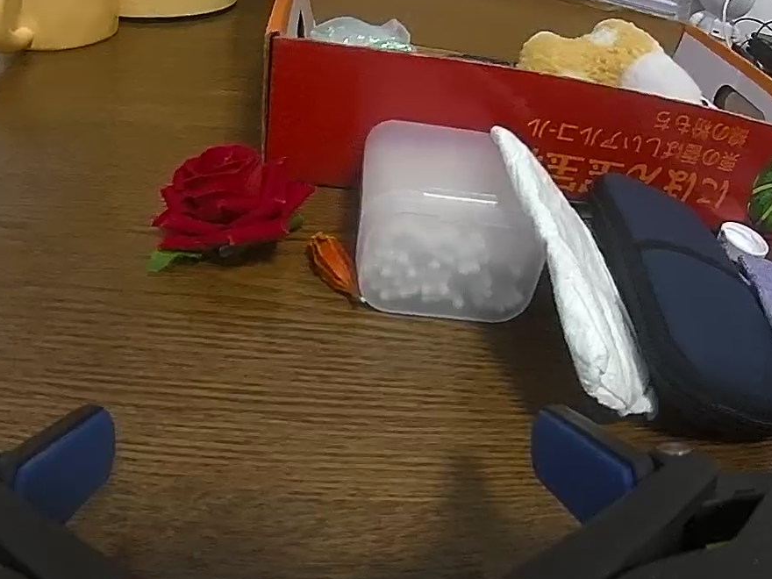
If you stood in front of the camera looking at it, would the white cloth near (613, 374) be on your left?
Yes
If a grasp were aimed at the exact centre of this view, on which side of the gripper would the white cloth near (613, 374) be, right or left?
Right
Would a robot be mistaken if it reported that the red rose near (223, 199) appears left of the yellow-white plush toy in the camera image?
No
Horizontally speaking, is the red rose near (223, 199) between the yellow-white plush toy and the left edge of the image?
Yes
